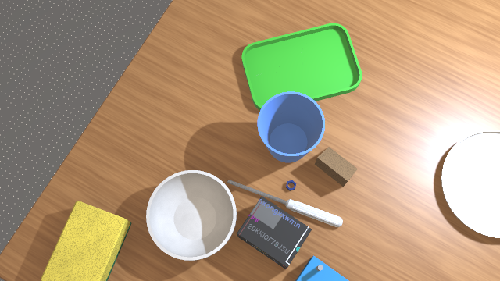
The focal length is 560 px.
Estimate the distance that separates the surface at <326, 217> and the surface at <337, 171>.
0.063 m.
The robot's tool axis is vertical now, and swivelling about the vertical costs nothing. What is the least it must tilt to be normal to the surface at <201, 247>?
43°.
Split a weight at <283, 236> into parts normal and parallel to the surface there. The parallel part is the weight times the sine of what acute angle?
0°.
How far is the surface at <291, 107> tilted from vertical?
8°.
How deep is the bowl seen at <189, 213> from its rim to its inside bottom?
0.040 m.
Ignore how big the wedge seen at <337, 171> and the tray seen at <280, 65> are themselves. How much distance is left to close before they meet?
0.069 m.
